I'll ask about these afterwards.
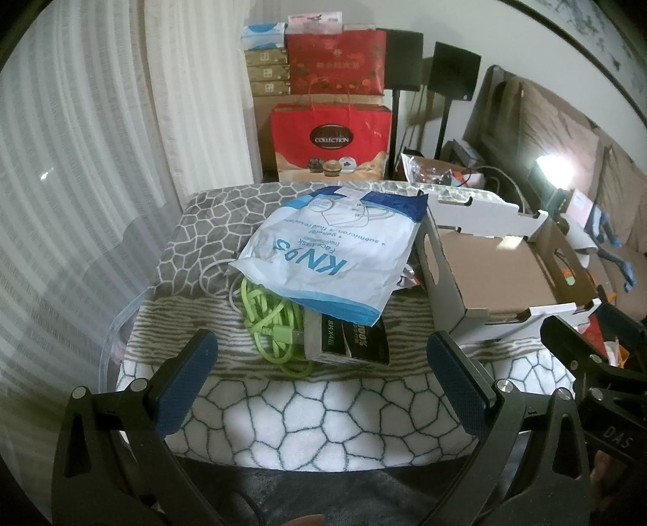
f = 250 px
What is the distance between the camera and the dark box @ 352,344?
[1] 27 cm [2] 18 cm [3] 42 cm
[2]

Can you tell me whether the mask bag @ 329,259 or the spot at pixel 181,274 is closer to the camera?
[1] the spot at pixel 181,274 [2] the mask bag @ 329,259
[2]

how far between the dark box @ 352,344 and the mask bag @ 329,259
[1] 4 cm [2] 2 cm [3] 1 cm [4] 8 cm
[4]

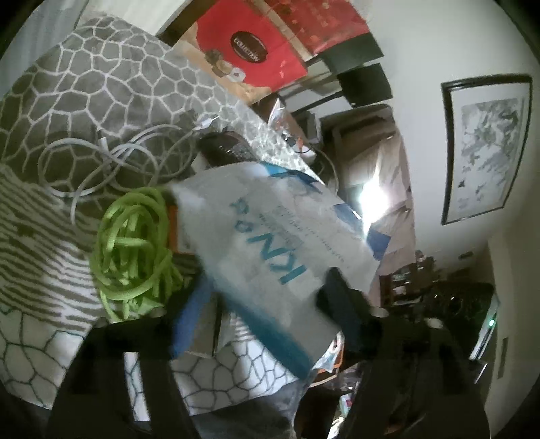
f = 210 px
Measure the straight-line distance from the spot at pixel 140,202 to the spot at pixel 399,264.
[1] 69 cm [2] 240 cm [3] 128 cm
[2]

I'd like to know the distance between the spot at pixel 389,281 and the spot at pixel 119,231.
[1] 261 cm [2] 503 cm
[1]

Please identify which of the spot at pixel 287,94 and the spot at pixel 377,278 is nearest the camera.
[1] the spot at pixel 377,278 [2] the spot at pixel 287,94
[2]

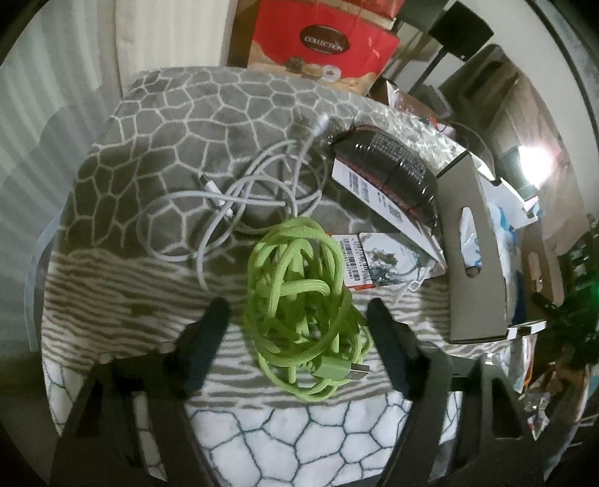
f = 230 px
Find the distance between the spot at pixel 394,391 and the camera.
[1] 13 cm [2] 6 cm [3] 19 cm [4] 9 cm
[1]

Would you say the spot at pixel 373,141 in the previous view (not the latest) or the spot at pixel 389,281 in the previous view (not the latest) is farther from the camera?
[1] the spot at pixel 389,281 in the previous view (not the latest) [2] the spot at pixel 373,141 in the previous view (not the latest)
[1]

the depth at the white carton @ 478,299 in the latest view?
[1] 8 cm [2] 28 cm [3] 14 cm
[3]

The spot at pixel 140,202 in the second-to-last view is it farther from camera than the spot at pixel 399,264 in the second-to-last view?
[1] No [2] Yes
[1]

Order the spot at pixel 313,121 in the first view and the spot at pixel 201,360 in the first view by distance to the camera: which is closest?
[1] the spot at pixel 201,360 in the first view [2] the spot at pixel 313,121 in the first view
[1]

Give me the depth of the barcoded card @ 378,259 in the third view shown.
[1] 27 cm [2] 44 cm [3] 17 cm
[3]

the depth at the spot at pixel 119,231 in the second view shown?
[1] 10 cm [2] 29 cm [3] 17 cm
[1]

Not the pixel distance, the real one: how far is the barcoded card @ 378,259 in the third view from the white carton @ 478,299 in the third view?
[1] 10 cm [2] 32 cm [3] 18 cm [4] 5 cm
[1]

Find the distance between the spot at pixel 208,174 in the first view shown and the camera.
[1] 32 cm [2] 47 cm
[2]

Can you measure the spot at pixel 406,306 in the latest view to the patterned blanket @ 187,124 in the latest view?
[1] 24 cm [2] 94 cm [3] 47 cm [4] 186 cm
[1]

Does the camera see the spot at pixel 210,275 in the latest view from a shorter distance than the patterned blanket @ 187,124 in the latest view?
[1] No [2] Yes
[2]

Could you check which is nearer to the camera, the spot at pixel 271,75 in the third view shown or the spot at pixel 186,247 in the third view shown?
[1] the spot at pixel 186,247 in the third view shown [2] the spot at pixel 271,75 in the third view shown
[1]

